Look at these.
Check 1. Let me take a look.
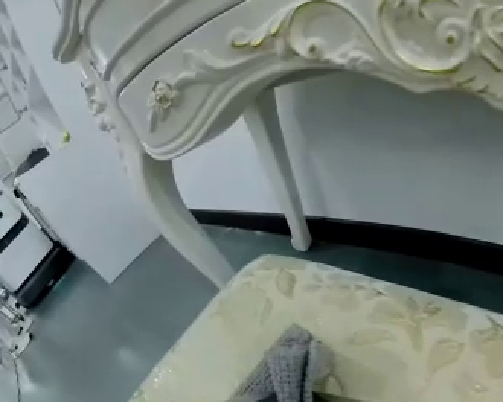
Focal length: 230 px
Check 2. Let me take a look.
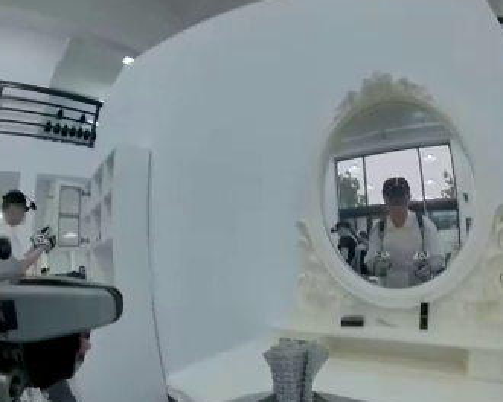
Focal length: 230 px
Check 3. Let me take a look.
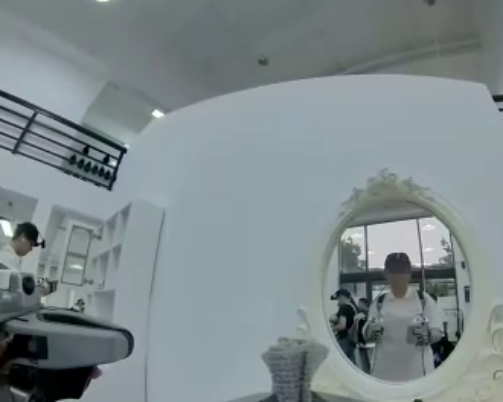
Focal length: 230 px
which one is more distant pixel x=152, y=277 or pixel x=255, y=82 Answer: pixel x=255, y=82
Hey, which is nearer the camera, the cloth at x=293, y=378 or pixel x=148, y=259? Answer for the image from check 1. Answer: cloth at x=293, y=378
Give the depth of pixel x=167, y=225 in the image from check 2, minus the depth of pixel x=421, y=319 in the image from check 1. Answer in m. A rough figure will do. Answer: 1.24
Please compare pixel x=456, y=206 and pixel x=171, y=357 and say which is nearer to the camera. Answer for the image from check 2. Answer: pixel x=456, y=206
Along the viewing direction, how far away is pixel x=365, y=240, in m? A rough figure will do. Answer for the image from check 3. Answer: 0.67
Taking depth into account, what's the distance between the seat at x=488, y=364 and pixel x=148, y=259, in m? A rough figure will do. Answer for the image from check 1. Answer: 1.43
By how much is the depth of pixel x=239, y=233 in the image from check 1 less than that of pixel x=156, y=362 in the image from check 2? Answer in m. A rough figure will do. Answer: 0.18
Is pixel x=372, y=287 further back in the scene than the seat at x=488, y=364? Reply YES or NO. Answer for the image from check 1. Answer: YES
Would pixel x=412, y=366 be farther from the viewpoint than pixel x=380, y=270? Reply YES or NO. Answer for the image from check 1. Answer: NO
